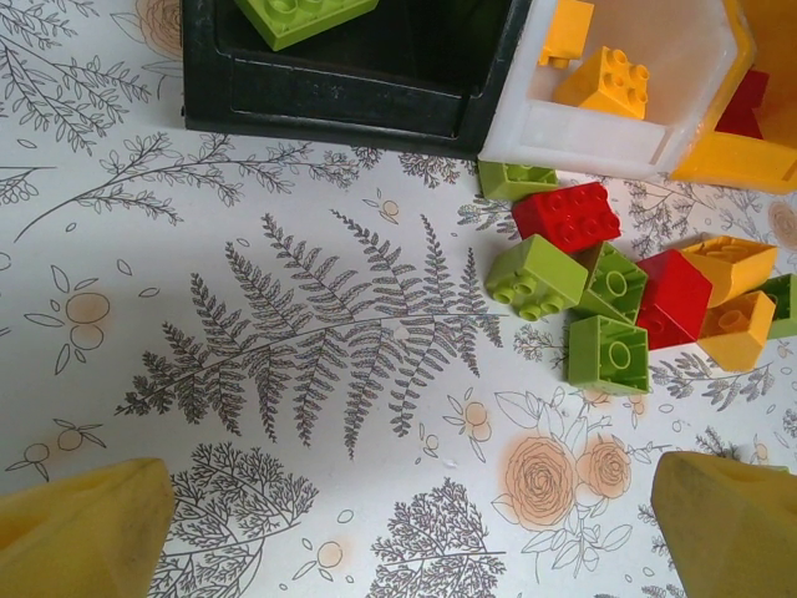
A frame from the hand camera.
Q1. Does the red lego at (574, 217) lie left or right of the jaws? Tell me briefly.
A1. Looks like right.

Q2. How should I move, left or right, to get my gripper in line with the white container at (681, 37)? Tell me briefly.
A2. Right, I think.

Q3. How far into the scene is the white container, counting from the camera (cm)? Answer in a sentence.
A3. It's 24.3 cm away.

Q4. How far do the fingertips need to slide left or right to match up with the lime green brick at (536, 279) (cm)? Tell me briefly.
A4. Looks like 5.5 cm right.

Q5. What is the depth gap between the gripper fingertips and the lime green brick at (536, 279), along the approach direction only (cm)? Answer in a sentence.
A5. It's 12.2 cm.

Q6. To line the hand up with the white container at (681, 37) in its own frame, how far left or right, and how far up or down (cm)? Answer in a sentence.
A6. Move the gripper 13.9 cm right and 8.5 cm up.

